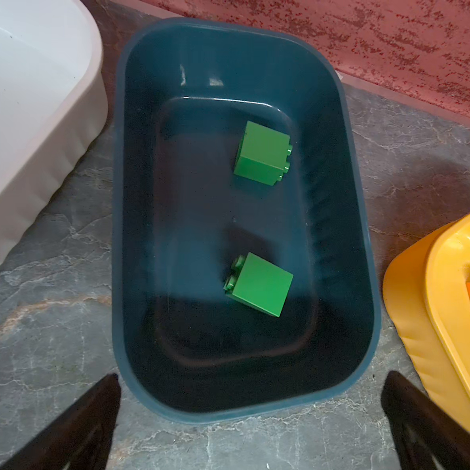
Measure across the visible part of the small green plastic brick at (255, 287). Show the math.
Real span ≈ 3.3 cm
Edge pixels: (249, 305), (267, 261)
Span in pixels = √((267 − 249)² + (305 − 261)²) = 48 px
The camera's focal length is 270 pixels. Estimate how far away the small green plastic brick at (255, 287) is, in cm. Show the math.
Depth = focal length × real span ÷ span in pixels = 270 × 3.3 ÷ 48 = 18.6 cm
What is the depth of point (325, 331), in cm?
21.8
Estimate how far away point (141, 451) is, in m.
0.19
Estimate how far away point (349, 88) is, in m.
0.30
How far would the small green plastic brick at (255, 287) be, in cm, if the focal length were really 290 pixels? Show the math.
Depth = focal length × real span ÷ span in pixels = 290 × 3.3 ÷ 48 = 19.9 cm
